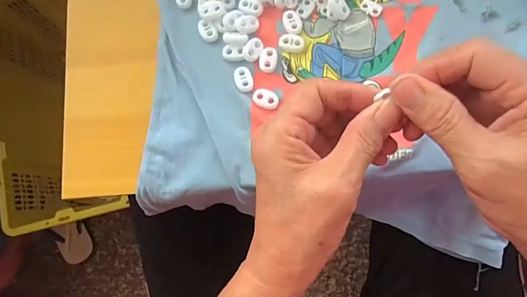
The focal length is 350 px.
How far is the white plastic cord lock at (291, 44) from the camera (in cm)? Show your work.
Endpoints: (278, 43), (304, 43)
Actual size ≈ 2.3 cm
Apparent size = 304 - 278 = 26 px
Depth = focal length * actual size / apparent size = 350 * 2.3 / 26 = 31.0 cm
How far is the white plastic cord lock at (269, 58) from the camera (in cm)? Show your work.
Endpoints: (268, 47), (268, 73)
Actual size ≈ 2.3 cm
Apparent size = 73 - 47 = 26 px
Depth = focal length * actual size / apparent size = 350 * 2.3 / 26 = 31.0 cm
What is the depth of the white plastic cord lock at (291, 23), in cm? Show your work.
Endpoints: (292, 10), (292, 34)
Actual size ≈ 2.1 cm
Apparent size = 34 - 10 = 24 px
Depth = focal length * actual size / apparent size = 350 * 2.1 / 24 = 30.6 cm
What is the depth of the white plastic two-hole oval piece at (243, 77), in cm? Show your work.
Endpoints: (243, 66), (243, 92)
Actual size ≈ 2.2 cm
Apparent size = 92 - 66 = 26 px
Depth = focal length * actual size / apparent size = 350 * 2.2 / 26 = 29.6 cm
